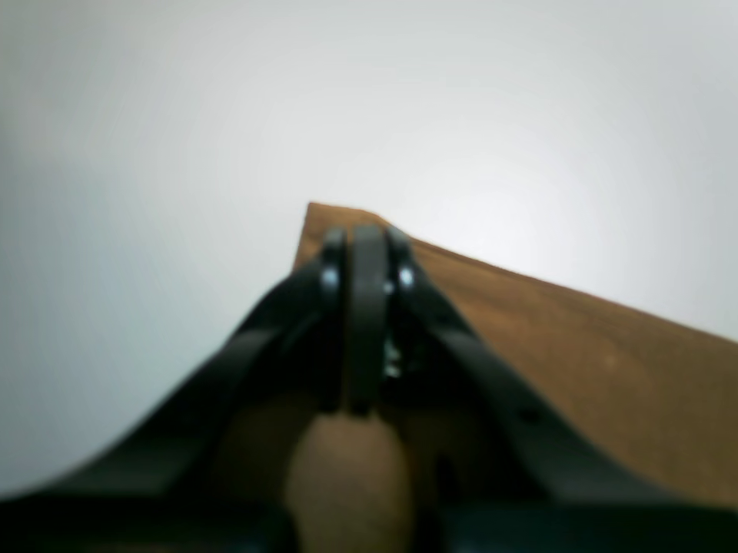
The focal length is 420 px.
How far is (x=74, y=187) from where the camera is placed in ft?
0.474

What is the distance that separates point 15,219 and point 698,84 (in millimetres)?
228

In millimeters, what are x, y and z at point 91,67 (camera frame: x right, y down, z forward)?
(-111, -84, 164)

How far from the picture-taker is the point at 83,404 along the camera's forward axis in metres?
0.118

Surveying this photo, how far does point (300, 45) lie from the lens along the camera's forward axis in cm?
15.1

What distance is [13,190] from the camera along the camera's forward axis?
14.8 centimetres

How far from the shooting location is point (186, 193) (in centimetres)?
13.7

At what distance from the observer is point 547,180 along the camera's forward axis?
0.123 metres

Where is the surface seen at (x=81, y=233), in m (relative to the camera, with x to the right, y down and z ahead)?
(-0.097, -0.015, 0.138)

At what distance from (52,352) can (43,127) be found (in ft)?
0.299

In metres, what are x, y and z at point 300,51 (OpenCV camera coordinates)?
(-0.025, -0.081, 0.150)

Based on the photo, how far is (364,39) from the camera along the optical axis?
148 mm

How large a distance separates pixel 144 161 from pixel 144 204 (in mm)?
18

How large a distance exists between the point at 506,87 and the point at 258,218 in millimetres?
89

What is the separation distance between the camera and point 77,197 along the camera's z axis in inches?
5.63

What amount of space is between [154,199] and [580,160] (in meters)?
0.135

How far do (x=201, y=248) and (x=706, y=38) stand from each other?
0.557ft

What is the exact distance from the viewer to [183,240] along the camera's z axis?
131 millimetres
